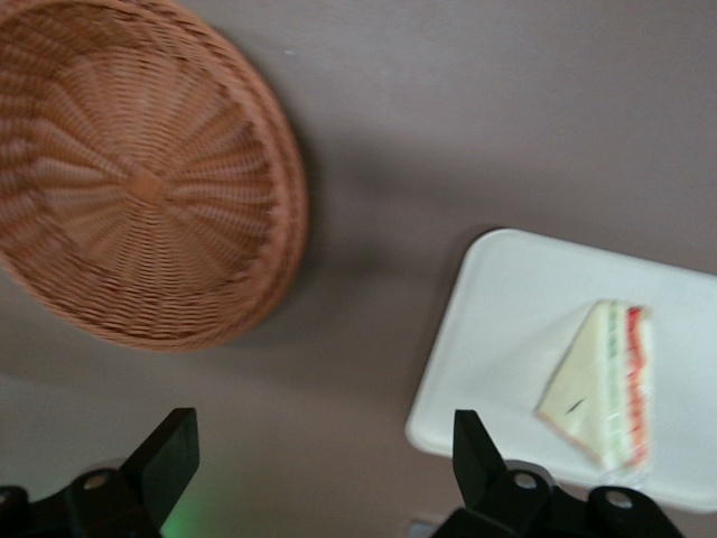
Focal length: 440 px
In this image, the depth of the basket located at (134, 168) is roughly 38.0 centimetres.
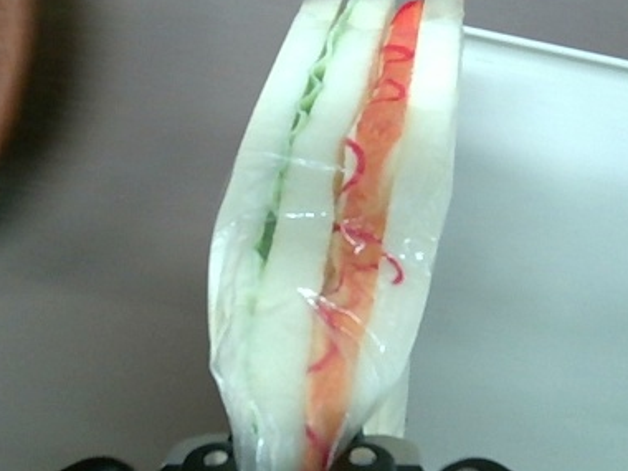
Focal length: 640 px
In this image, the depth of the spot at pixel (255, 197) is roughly 14.4 centimetres.
